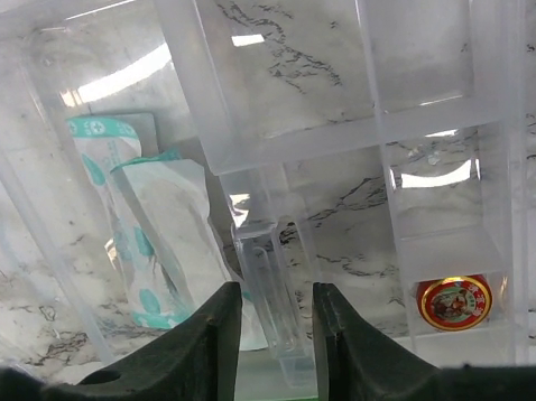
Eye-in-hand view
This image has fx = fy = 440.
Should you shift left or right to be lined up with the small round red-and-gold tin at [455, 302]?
right
